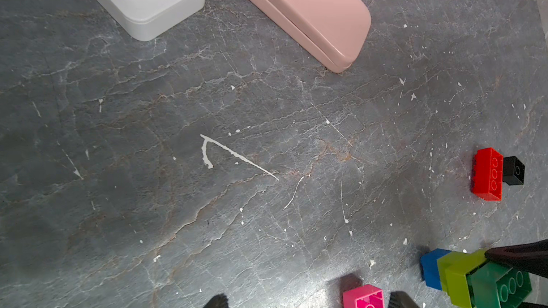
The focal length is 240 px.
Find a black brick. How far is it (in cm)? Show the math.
Position in the image: (515, 170)
Edges: (513, 185), (514, 156)
Size in the image = sqrt((514 - 513)^2 + (185 - 156)^2) = 29 px
True size ≈ 4.3 cm
Distance from the camera = focal length * true size / size in the image = 240 * 4.3 / 29 = 35.6 cm
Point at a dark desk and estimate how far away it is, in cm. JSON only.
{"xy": [188, 190], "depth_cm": 17.5}
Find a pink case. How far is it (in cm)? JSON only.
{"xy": [302, 6], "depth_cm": 20.6}
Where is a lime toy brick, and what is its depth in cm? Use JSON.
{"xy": [462, 279], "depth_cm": 22.2}
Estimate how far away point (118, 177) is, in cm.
15.7
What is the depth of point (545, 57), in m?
0.535
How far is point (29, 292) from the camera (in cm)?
13.3
